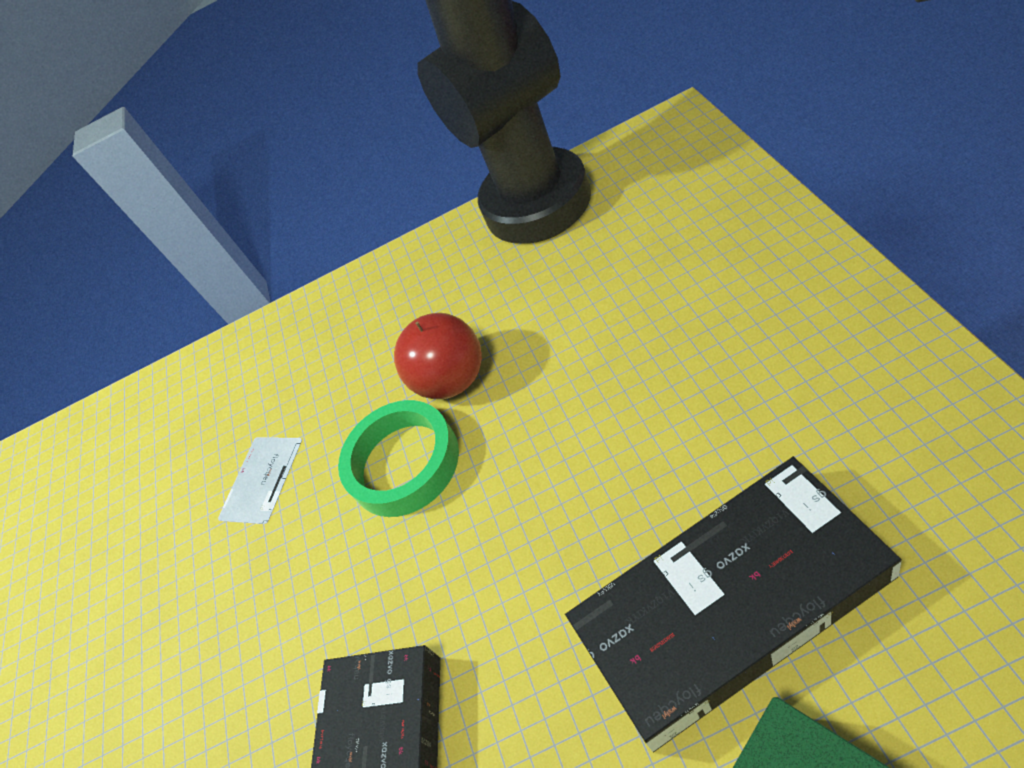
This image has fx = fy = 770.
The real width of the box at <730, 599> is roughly 9.4 cm.
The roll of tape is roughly 9.6 cm across.
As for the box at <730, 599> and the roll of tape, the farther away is the roll of tape.
